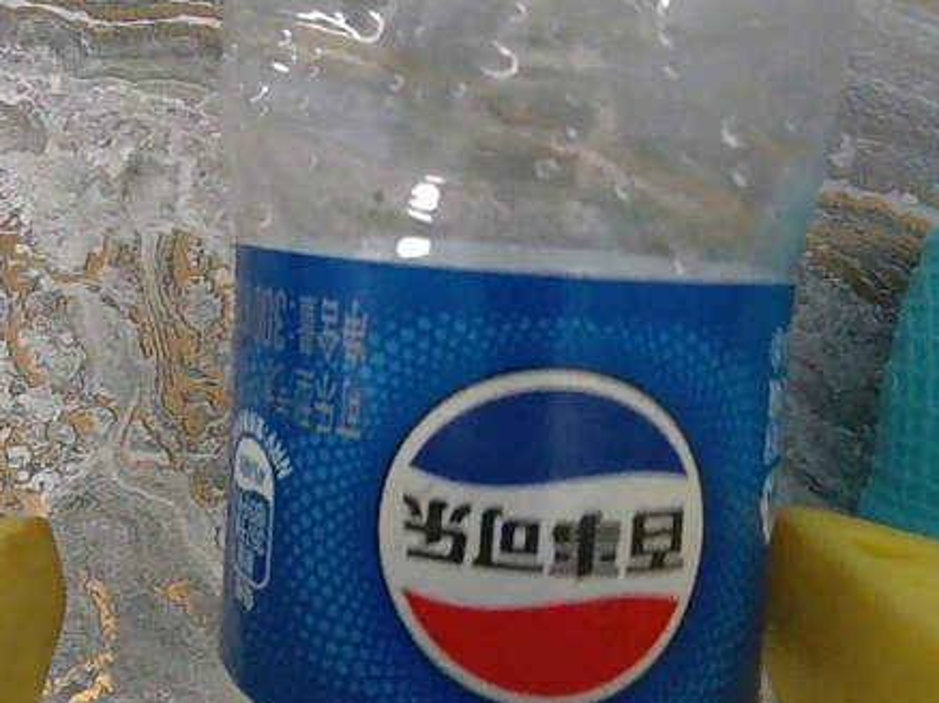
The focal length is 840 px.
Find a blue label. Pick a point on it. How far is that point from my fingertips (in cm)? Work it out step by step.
Where the fingertips would meet: pixel (406, 553), depth ≈ 9.3 cm
Blue label: pixel (502, 502), depth ≈ 6.4 cm
Forward = object depth − fingertip depth = 6.4 − 9.3 = -2.9 cm
Right of the fingertips ≈ 0.7 cm
Down from the fingertips ≈ -1.5 cm
Straight-line distance = √(forward² + right² + down²) = √((-2.9)² + 0.7² + (-1.5)²) = 3.3 cm
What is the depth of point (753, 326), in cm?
7.1
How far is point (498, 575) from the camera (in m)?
0.064
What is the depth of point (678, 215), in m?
0.121
